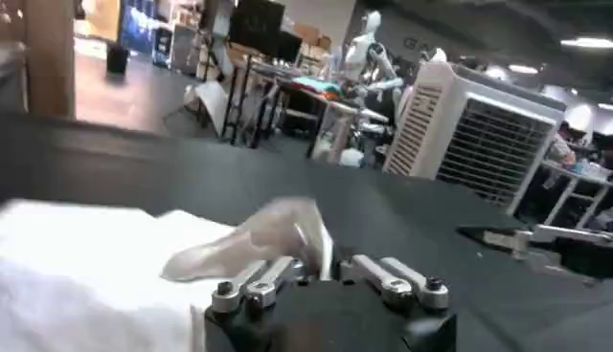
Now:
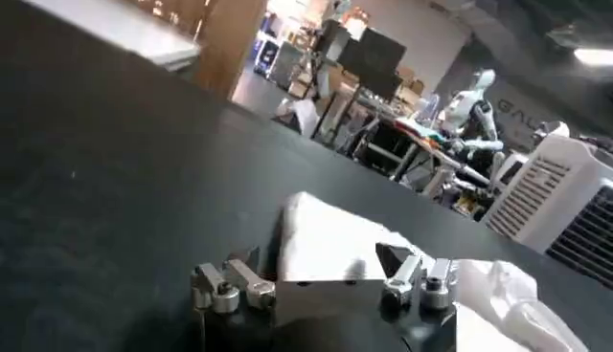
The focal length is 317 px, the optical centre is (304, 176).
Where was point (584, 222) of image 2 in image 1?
[462, 135]
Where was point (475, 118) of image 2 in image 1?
[373, 61]
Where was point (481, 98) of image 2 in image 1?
[373, 40]
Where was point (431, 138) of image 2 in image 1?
[328, 90]
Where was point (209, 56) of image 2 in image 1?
[33, 60]
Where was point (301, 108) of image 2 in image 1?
[203, 92]
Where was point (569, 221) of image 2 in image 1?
[450, 138]
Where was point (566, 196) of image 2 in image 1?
[443, 116]
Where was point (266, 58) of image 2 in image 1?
[162, 47]
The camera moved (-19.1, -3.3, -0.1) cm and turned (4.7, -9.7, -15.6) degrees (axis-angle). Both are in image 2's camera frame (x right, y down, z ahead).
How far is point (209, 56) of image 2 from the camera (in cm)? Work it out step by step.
In image 1: (33, 60)
Lens distortion: small
Corrected for the turn = (33, 60) rotated by (-4.7, 9.7, 15.6) degrees = (151, 47)
Shift in x = 151 - 209 = -58 px
Pixels from centre = 151 - 304 = -153 px
Depth = (focal length * move right - pixels from centre * move ahead) / shift = (317 * (-19.1) - (-153) * (-0.1)) / (-58) = (-6054.7 - 15.3) / (-58) = -6070 / (-58) = 104.7 cm
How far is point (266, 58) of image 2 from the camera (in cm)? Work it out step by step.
In image 1: (162, 47)
Lens distortion: small
Corrected for the turn = (162, 47) rotated by (-4.7, 9.7, 15.6) degrees = (258, 58)
Shift in x = 258 - 266 = -8 px, too small to triangulate
Depth: about 670.2 cm
